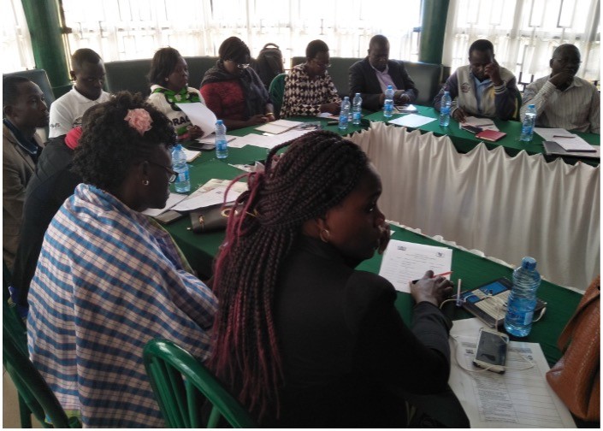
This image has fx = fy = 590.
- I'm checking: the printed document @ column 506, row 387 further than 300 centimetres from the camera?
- no
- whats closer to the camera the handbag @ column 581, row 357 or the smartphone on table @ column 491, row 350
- the handbag
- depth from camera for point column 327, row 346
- approximately 111 centimetres
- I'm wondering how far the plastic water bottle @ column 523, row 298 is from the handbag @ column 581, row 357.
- approximately 26 centimetres
